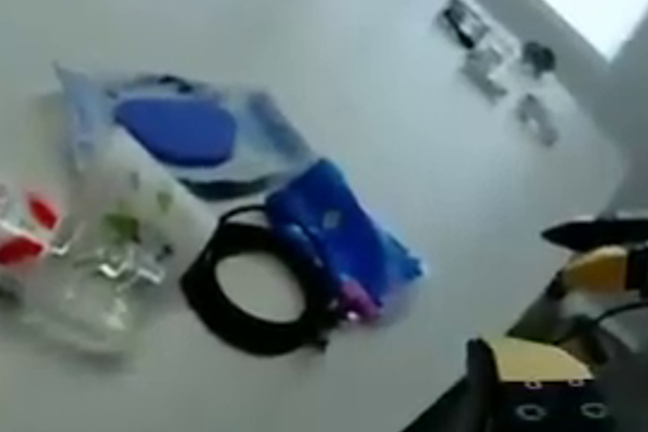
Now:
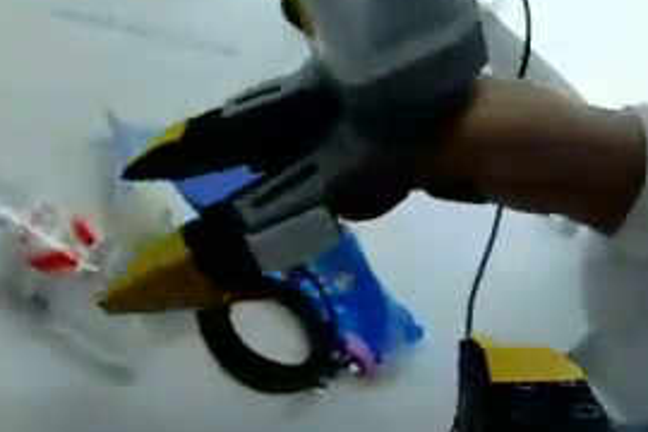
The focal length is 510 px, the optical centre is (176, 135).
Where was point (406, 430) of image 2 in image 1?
[414, 376]
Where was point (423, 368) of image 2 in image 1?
[425, 306]
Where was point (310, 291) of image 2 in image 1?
[298, 235]
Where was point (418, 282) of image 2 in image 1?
[407, 214]
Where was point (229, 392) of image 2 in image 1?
[224, 361]
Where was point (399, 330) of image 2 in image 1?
[396, 267]
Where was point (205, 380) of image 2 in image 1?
[197, 352]
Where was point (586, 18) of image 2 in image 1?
out of view
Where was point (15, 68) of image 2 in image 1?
out of view
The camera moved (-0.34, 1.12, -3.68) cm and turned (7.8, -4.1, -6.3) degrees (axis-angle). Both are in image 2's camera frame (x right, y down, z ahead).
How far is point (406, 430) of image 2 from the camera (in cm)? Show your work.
Same point in image 1: (414, 376)
Lens distortion: too large to triangulate
Estimated depth ≈ 32.7 cm
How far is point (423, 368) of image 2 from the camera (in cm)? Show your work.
Same point in image 1: (425, 306)
Lens distortion: too large to triangulate
Estimated depth ≈ 39.0 cm
